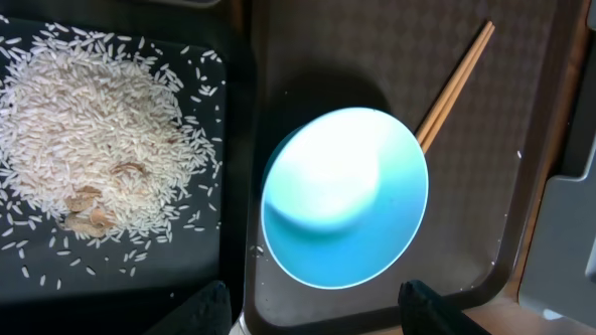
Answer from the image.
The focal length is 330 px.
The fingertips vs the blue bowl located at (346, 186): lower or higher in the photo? lower
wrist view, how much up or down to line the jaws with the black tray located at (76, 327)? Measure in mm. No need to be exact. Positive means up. -93
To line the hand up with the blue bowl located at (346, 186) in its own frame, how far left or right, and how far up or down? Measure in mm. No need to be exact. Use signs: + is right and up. 27, -42
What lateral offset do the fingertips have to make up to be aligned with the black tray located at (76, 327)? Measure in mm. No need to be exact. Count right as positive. -142
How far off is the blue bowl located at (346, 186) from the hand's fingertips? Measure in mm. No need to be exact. 163
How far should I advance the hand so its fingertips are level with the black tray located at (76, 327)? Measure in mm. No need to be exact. 66
